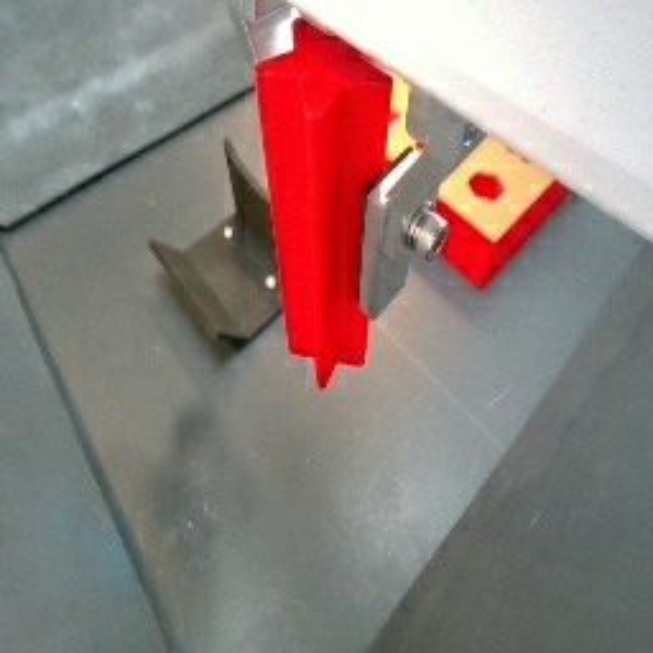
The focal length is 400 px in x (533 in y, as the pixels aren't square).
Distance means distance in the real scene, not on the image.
- If I drew a straight line from the spot at pixel 49,450 to the spot at pixel 161,136, how long would it be?
- Approx. 35.4 cm.
- If I drew a straight line from the spot at pixel 246,297 to the spot at pixel 475,447, how long would it be?
- Approx. 23.1 cm.
- If I drew a straight line from the spot at pixel 383,335 to the spot at pixel 276,292, how long would it be?
- Approx. 10.9 cm.
